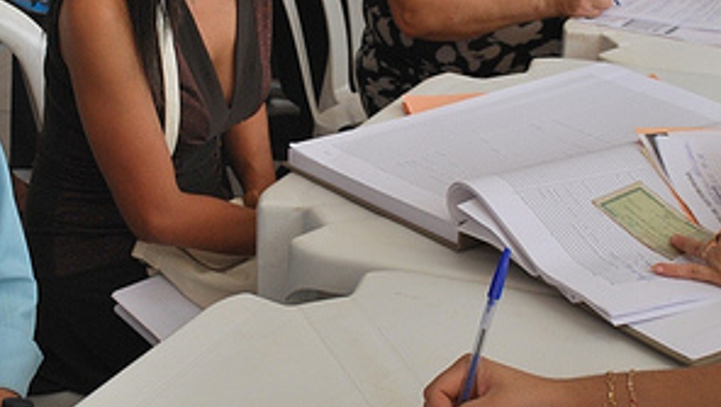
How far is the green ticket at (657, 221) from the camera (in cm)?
147.3
